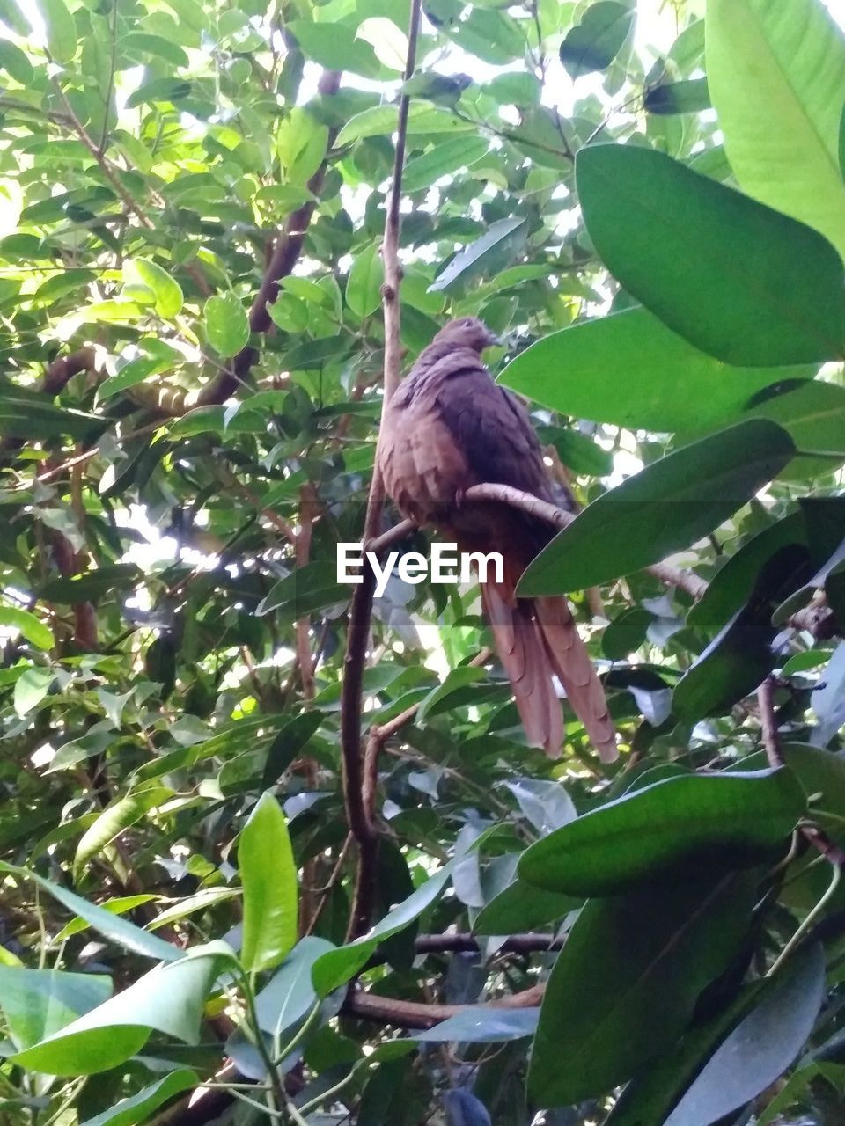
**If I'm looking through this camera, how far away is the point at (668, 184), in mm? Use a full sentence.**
The distance from the camera to the point at (668, 184) is 587mm.

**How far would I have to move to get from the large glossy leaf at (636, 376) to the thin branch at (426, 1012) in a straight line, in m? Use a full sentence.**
As the crow flies, the large glossy leaf at (636, 376) to the thin branch at (426, 1012) is 0.417m.

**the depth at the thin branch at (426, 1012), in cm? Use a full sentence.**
The camera sees the thin branch at (426, 1012) at a depth of 78.7cm.

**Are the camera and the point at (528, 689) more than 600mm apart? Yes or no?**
Yes.

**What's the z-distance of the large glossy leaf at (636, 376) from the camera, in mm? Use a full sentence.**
Looking through the camera, the large glossy leaf at (636, 376) is about 648mm away.

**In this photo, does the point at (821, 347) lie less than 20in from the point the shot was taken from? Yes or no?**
No.

